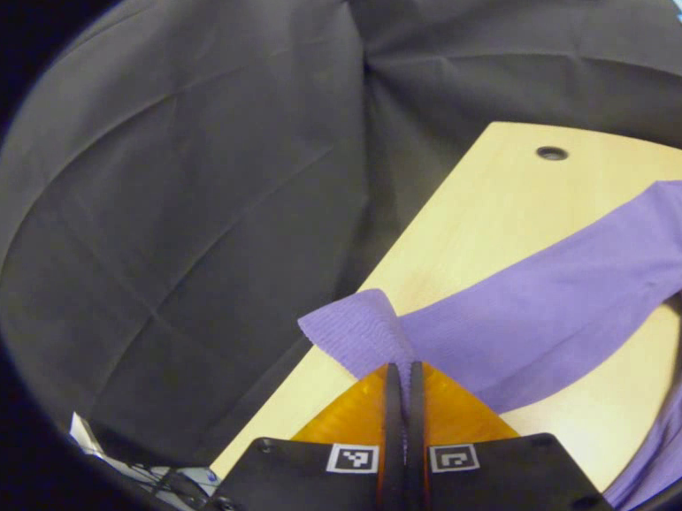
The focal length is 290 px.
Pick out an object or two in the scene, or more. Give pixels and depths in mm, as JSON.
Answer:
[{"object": "pale wooden desk", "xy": [493, 189], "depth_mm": 335}, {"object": "black cloth wall", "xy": [192, 189], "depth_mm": 554}]

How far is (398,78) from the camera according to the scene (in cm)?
67.3

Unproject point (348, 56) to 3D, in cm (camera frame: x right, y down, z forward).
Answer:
(-2.1, -67.9, 65.8)

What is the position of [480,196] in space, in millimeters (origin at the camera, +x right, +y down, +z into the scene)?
(182, -90, 333)

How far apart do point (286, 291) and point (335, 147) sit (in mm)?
481

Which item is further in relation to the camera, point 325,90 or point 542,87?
point 325,90

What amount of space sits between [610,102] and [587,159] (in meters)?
0.230

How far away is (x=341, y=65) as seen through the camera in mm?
659

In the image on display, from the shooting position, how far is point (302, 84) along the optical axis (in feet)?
2.048

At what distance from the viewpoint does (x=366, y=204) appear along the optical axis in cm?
91.6

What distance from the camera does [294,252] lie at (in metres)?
0.773

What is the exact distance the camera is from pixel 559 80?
13.94 inches

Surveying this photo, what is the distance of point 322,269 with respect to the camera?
2.788ft

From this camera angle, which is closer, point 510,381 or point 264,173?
point 510,381

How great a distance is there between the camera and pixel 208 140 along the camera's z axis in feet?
1.768

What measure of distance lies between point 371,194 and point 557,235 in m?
0.720

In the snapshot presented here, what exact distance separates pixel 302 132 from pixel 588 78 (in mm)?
712

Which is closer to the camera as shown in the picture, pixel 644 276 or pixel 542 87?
pixel 644 276
